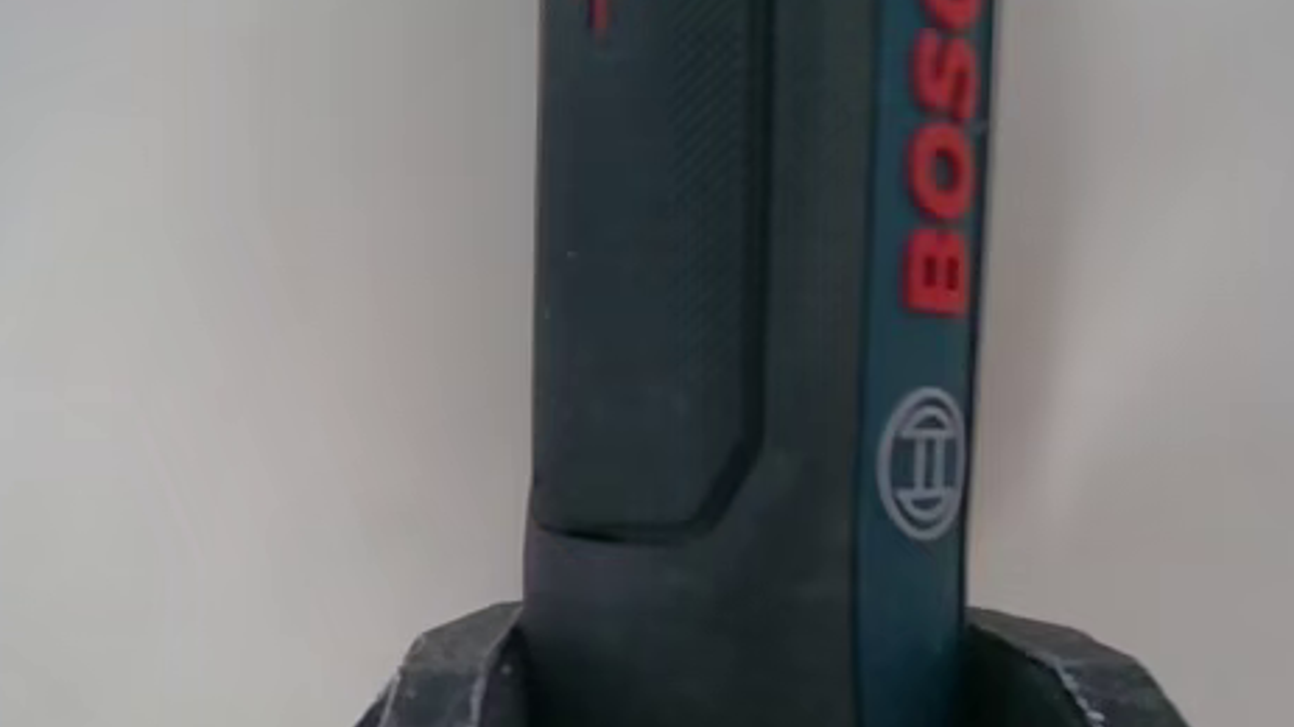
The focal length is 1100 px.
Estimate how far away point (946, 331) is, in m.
0.074
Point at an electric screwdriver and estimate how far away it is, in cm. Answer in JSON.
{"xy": [764, 116], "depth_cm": 6.9}
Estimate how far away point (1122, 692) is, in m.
0.073
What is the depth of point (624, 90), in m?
0.073
